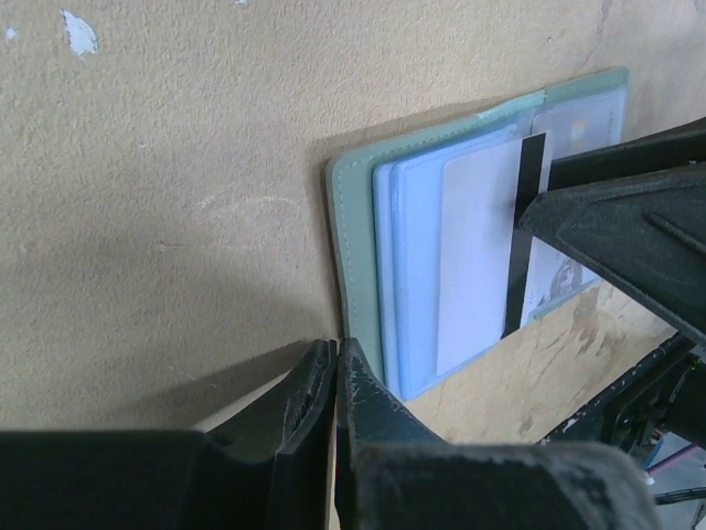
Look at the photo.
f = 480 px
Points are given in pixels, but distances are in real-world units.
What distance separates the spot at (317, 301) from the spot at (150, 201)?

About 5.8 centimeters.

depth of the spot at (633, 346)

About 33.3 centimeters.

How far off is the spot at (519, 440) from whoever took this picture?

About 27.1 centimeters.

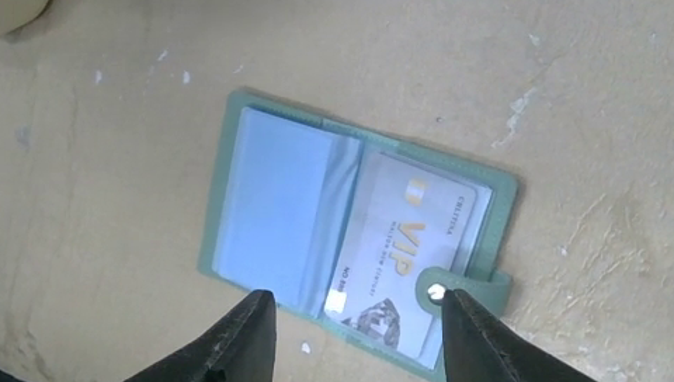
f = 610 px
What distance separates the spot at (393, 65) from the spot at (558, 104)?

About 7.8 centimeters.

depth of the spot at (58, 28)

About 40.1 centimeters.

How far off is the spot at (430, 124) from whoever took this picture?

About 28.2 centimeters.

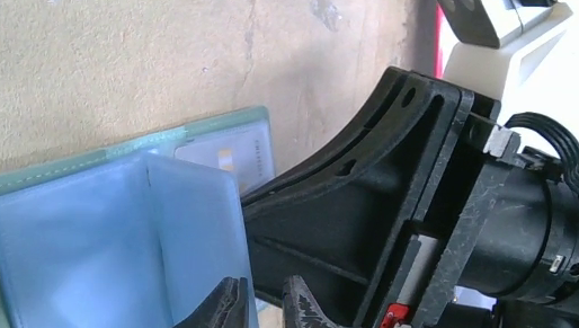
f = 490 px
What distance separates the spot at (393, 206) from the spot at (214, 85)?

About 10.2 centimeters.

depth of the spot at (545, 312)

About 37.1 centimeters.

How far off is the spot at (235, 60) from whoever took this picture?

About 23.9 centimeters.

